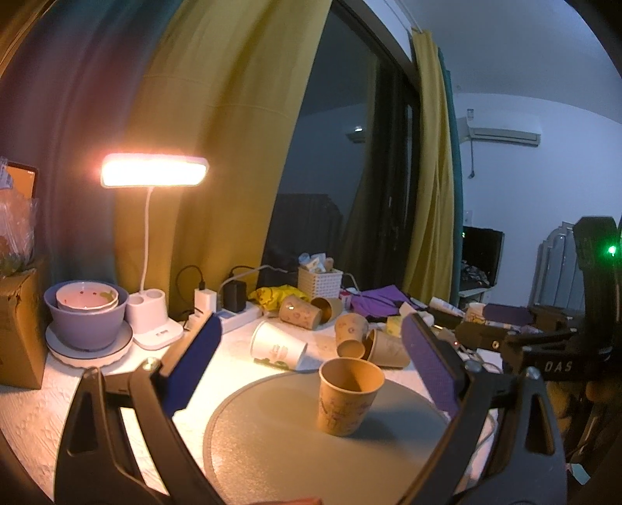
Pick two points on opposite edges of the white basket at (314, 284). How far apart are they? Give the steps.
True span ≈ 12.2 cm
Opposite edges: (297, 282), (340, 284)
Span in pixels = sqrt((340 - 297)^2 + (284 - 282)^2) = 43 px
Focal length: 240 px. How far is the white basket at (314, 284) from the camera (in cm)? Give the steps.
Distance from the camera = focal length * true span / span in pixels = 240 * 12.2 / 43 = 68.1 cm
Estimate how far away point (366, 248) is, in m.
1.332
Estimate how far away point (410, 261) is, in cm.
119.6
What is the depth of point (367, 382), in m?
0.253
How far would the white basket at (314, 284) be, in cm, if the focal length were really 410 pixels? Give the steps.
Distance from the camera = focal length * true span / span in pixels = 410 * 12.2 / 43 = 116.3 cm
